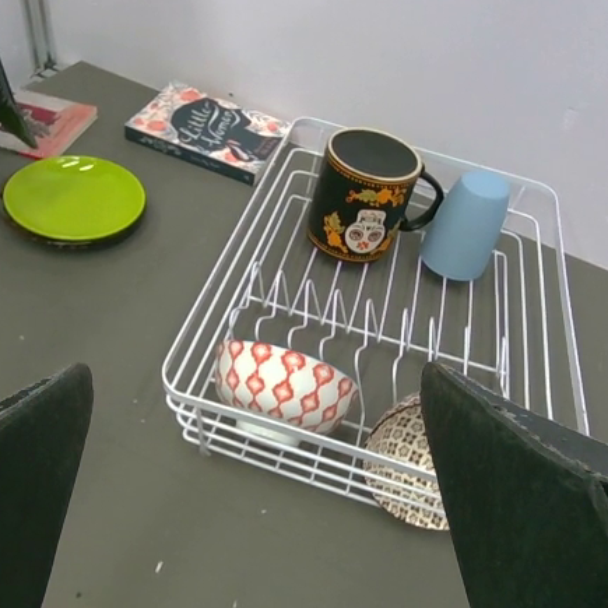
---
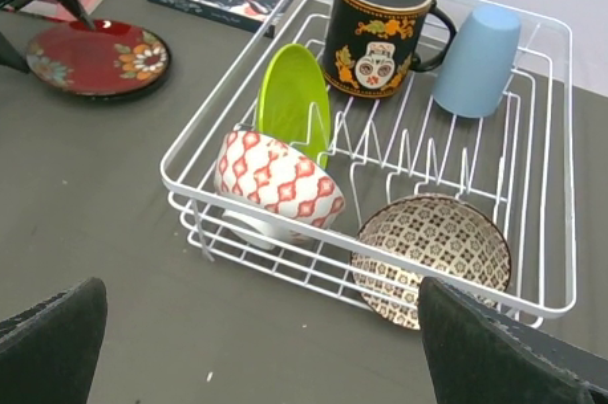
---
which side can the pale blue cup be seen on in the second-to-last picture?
right
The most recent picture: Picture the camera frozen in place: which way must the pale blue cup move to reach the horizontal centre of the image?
left
